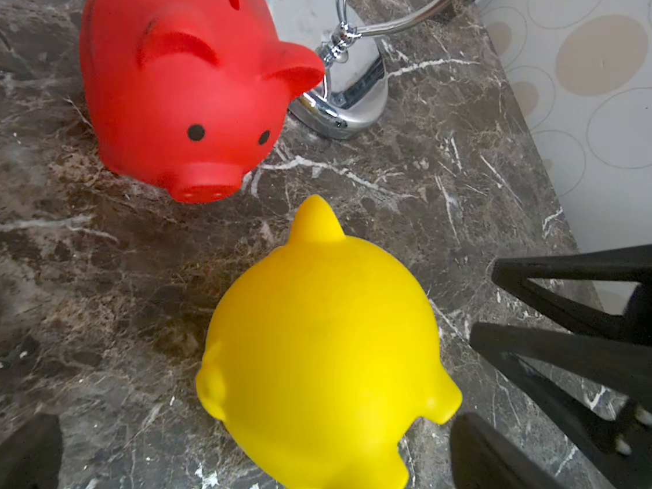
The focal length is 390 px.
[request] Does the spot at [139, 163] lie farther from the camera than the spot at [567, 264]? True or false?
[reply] false
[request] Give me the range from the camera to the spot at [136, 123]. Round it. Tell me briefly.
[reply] Looks like 6 inches.
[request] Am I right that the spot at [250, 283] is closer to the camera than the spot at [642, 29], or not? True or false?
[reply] true
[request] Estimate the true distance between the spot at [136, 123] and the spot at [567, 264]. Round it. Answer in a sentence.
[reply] They're about 9 inches apart.
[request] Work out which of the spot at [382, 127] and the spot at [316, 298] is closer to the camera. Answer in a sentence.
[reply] The spot at [316, 298] is closest.
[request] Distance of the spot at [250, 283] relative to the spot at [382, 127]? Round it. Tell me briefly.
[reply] Estimated: 11 inches.
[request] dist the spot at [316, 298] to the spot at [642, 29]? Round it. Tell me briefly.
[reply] Around 27 inches, point to point.
